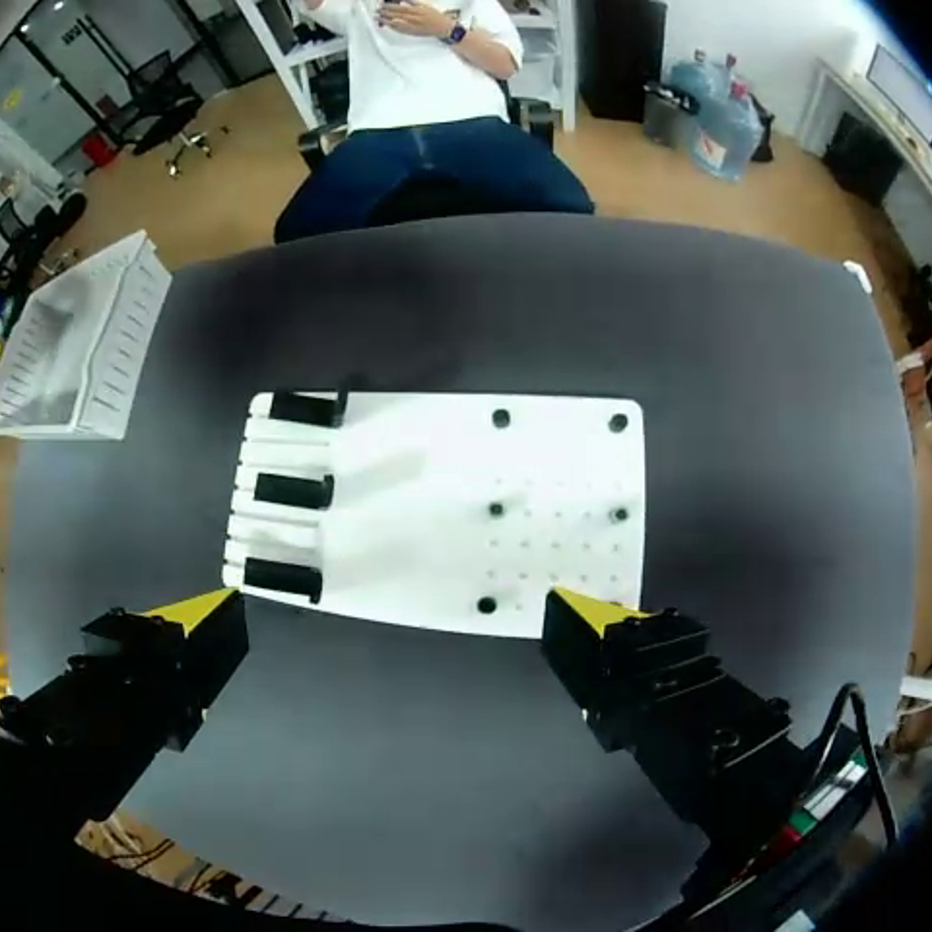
The real-world width of the board is close to 16.0 cm.
The camera's distance to the board comes out to 26.8 cm.
The distance from the camera to the box is 45.0 cm.
